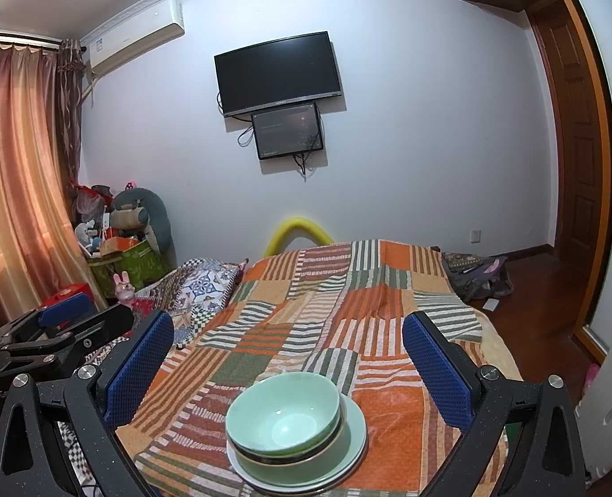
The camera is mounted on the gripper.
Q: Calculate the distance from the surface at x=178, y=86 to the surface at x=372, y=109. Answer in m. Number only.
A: 1.30
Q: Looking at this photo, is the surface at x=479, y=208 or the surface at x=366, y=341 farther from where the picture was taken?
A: surface at x=479, y=208
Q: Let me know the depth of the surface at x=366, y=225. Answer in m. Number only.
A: 1.75
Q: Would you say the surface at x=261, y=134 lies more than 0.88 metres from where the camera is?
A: yes
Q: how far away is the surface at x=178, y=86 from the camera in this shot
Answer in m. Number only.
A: 1.50
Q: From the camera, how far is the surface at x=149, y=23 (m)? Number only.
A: 1.19
